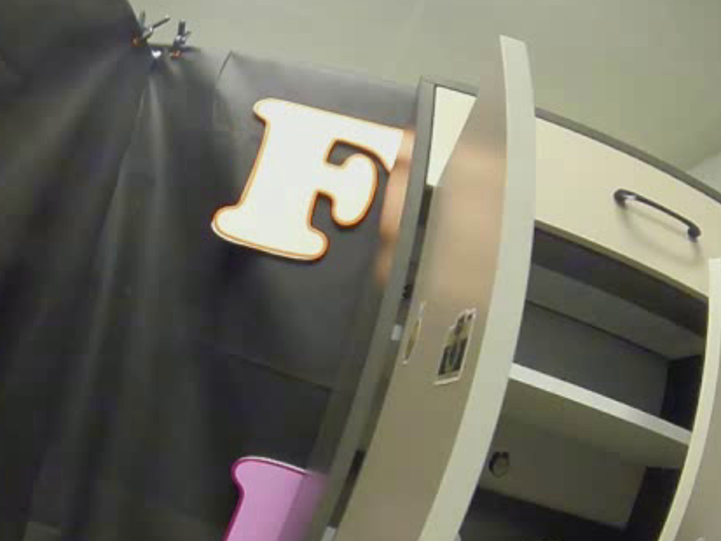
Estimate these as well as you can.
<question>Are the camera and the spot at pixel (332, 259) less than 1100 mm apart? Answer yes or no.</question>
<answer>Yes</answer>
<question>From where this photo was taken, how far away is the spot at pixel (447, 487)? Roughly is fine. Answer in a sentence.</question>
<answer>Its depth is about 208 mm.</answer>
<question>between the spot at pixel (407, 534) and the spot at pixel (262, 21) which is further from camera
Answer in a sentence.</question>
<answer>I'd go with the spot at pixel (262, 21).</answer>
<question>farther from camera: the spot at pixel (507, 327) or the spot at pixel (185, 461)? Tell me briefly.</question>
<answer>The spot at pixel (185, 461).</answer>
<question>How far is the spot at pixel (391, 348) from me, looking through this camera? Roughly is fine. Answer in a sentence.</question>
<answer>It's roughly 505 mm from the lens.</answer>
